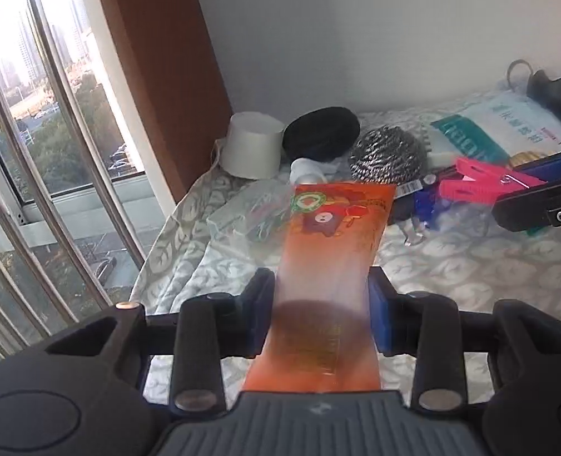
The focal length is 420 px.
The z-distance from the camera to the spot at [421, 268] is 22.2 cm.
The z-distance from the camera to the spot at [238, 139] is 35.6 cm.
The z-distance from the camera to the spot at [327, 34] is 42.9 cm.
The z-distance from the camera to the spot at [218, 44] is 44.4 cm.
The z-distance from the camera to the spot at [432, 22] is 40.6 cm.
